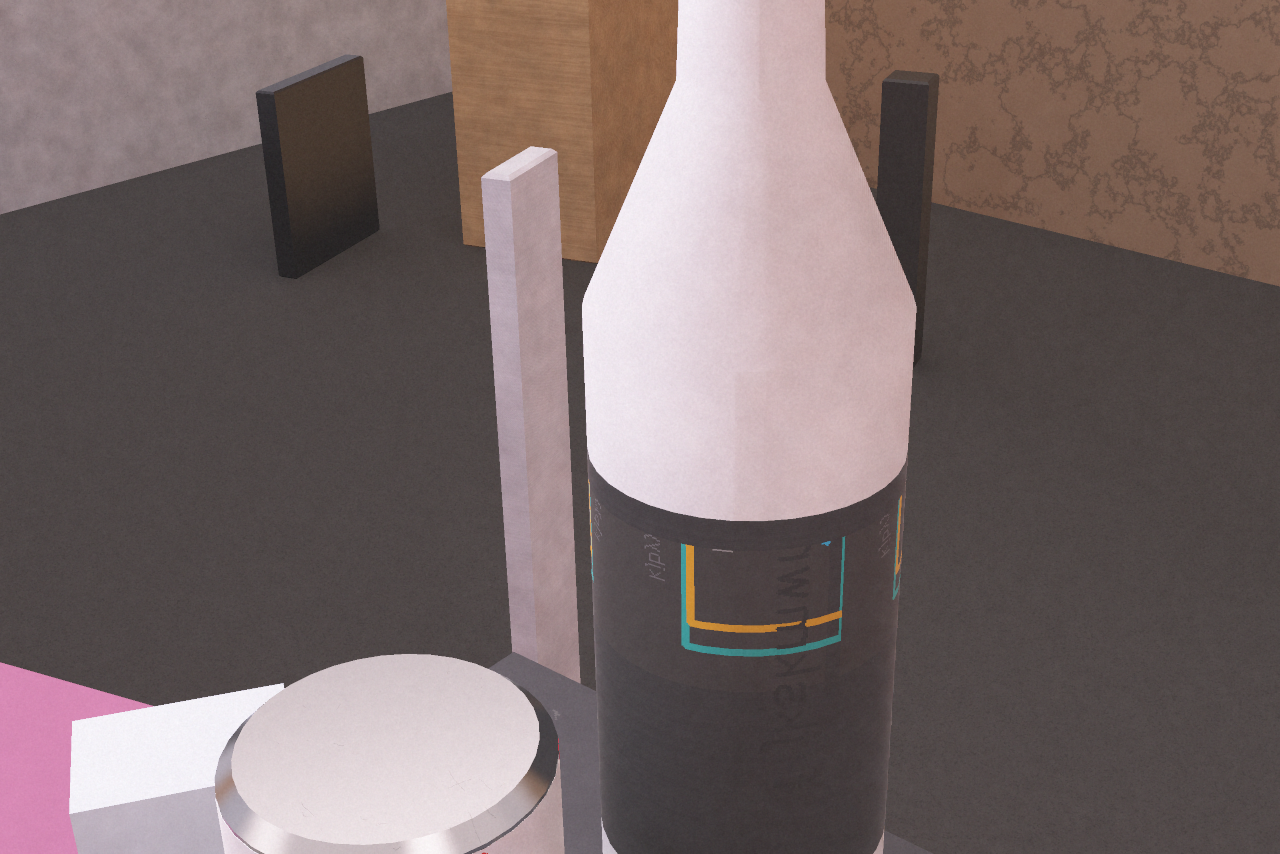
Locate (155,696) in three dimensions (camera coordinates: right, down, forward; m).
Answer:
(-0.603, 0.335, 2.007)

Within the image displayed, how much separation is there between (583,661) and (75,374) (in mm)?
1310

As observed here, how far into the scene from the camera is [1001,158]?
3475 millimetres

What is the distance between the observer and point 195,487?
2.494 metres

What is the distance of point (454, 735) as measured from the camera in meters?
0.350

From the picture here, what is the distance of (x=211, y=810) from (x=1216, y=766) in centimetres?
164.8

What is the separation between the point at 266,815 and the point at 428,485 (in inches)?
85.52

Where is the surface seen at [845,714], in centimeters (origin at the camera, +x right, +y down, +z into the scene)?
(4.9, 6.8, 38.3)

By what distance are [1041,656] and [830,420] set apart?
5.875 feet

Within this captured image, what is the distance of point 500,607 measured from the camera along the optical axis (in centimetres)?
217.3

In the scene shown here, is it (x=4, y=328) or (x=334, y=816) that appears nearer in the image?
(x=334, y=816)

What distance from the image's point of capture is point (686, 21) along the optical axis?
33.3cm

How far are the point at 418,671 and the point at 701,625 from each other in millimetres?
66

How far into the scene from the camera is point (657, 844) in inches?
15.78

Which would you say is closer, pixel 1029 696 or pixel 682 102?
pixel 682 102

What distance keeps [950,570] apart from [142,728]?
1.888 meters

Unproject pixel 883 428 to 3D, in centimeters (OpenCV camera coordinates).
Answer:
(5.4, 0.0, 35.5)

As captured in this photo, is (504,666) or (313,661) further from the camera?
(313,661)

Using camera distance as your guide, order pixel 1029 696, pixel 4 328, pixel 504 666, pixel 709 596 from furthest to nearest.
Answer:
pixel 4 328 → pixel 1029 696 → pixel 504 666 → pixel 709 596

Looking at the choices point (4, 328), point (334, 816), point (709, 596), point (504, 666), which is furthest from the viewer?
point (4, 328)

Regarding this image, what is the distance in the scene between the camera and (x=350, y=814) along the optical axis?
327 millimetres

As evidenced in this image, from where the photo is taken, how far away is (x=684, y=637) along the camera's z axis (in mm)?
368

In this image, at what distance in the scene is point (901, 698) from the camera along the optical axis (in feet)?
6.474
